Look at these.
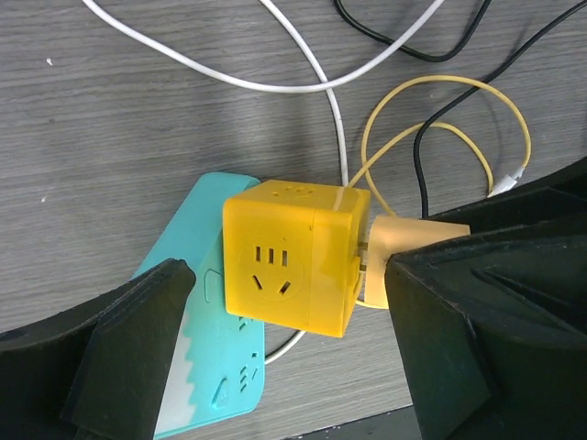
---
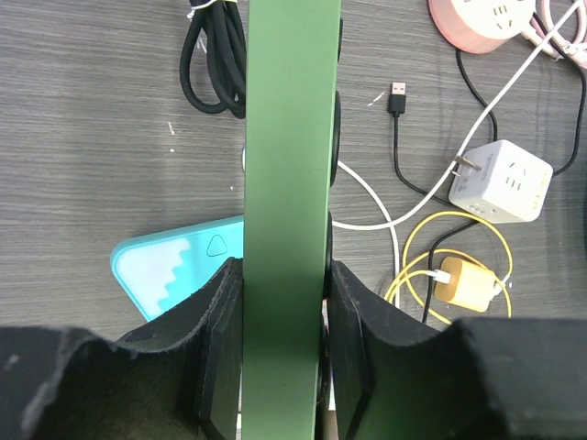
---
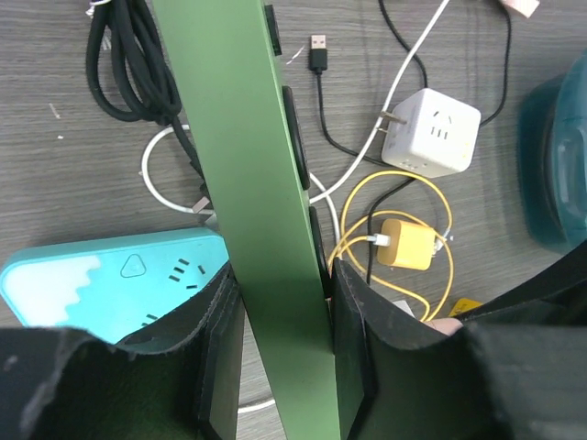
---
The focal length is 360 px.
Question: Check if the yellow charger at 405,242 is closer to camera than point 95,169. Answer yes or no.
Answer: No.

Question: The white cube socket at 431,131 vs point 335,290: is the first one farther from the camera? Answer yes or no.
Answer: Yes.

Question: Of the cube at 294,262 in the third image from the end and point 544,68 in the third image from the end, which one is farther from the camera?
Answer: Point 544,68 in the third image from the end, by depth.

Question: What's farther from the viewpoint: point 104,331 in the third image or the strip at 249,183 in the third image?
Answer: Point 104,331 in the third image is further away.

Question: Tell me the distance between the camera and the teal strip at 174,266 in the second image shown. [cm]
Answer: The teal strip at 174,266 in the second image shown sits about 25 centimetres away.

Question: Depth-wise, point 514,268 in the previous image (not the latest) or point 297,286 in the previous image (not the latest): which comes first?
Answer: Looks like point 297,286 in the previous image (not the latest).

